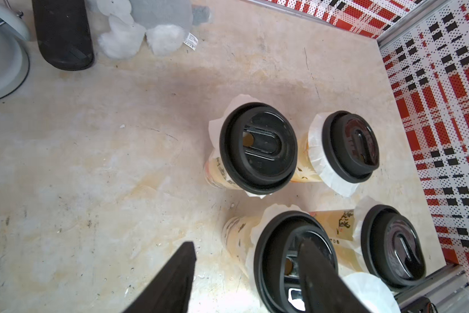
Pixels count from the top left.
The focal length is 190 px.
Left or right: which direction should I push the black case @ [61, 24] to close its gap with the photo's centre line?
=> right
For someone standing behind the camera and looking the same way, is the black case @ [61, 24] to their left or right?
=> left
